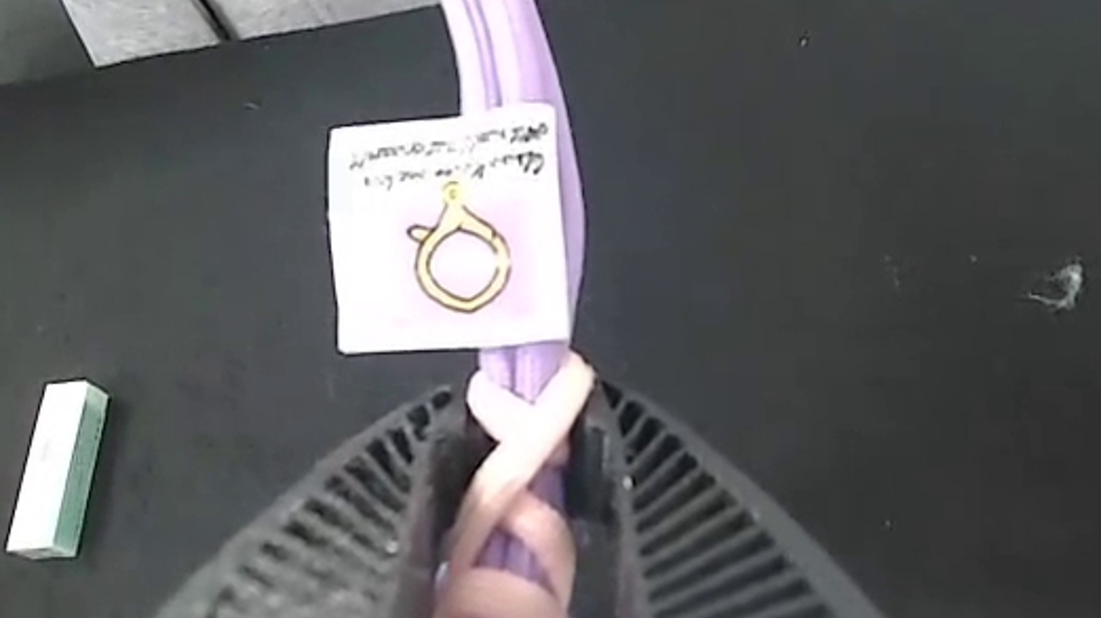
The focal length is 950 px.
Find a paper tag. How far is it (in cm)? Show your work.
Position in the image: (446, 207)
Edge pixels: (332, 238), (561, 221)
Apparent size = √((561 - 332)² + (238 - 221)²) = 230 px
Physical size ≈ 3.2 cm
Distance = focal length · physical size / apparent size = 950 · 3.2 / 230 = 13.2 cm
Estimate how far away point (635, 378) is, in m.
0.339
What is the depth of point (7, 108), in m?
0.434
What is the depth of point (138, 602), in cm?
33.0
